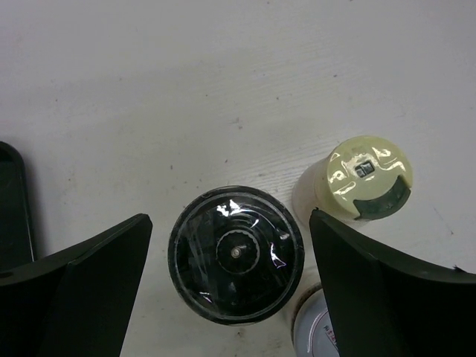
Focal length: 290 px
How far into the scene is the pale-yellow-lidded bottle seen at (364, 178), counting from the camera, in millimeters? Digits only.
159
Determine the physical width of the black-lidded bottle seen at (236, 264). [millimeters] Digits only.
63
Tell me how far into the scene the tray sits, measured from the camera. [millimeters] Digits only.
284
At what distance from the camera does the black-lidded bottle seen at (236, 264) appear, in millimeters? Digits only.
131
